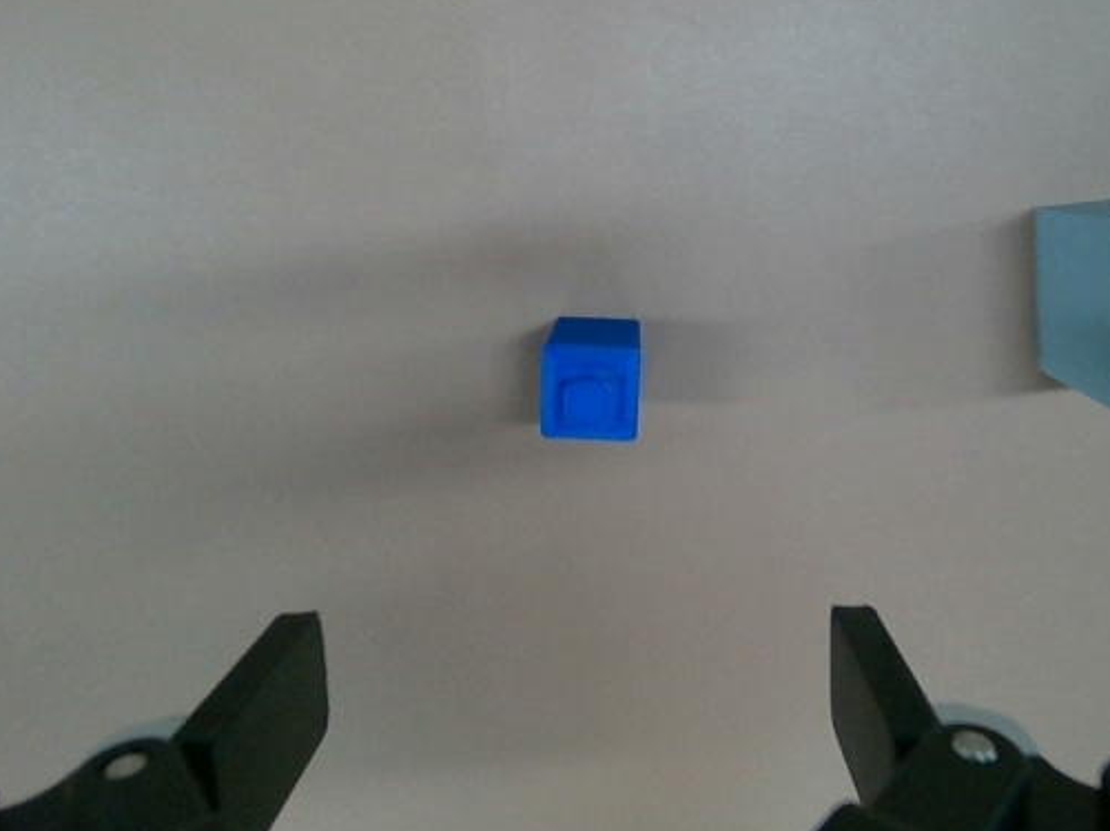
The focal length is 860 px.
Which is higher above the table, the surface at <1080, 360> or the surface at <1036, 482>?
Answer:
The surface at <1080, 360>
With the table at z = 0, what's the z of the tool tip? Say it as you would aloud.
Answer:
Three hundred eleven millimetres
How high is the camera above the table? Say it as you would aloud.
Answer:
Four hundred fifty-three millimetres
